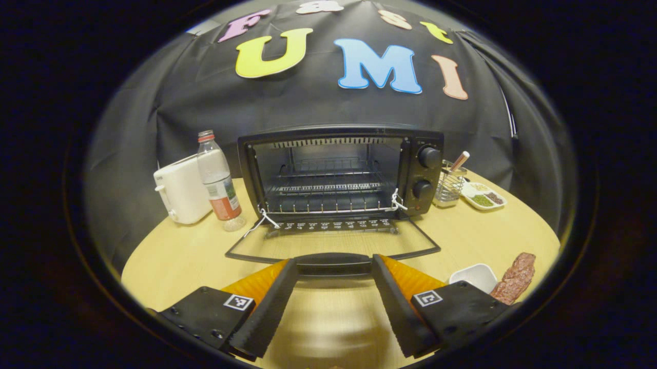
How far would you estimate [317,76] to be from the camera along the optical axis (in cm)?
47.6

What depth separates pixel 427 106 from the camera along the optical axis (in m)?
0.514

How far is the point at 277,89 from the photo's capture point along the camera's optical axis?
1.606 feet

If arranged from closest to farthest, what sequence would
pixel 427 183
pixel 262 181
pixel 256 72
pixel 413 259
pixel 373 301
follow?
pixel 373 301 < pixel 413 259 < pixel 427 183 < pixel 262 181 < pixel 256 72

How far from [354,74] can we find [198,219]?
75.6cm

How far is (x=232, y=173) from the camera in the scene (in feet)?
2.046

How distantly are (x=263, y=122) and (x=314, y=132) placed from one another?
430 mm

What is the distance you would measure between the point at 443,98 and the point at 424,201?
620 mm

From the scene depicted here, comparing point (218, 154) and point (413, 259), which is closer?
point (413, 259)

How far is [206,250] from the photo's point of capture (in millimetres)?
251

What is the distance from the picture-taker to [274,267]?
0.125 m

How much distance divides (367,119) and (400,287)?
601mm

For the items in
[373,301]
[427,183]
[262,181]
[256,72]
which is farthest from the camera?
[256,72]

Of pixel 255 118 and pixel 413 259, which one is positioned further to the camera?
pixel 255 118

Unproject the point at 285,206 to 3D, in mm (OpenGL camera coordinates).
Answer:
(-93, -47, -340)

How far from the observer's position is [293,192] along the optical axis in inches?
15.24

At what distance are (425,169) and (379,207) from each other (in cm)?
12.3

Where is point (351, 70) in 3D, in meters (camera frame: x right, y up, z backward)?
(0.086, 0.501, -0.468)

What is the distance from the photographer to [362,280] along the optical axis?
0.640ft

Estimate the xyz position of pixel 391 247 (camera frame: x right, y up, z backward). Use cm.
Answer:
(10.9, -11.8, -25.2)

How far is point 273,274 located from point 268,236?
0.688 feet

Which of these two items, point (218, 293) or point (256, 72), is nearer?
point (218, 293)

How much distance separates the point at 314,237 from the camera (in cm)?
30.0
